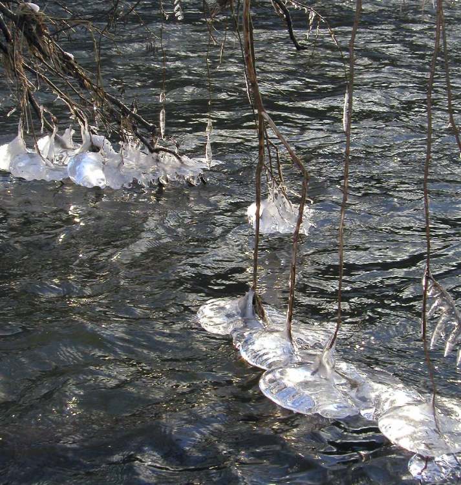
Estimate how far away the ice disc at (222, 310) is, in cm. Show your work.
Opposite edges: (198, 322), (254, 308)
Physical size ≈ 28.2 cm
Size in pixels = √((254 − 198)² + (322 − 308)²) = 58 px
Focal length ≈ 800 px
Distance = focal length × physical size / size in pixels = 800 × 28.2 / 58 = 389.0 cm
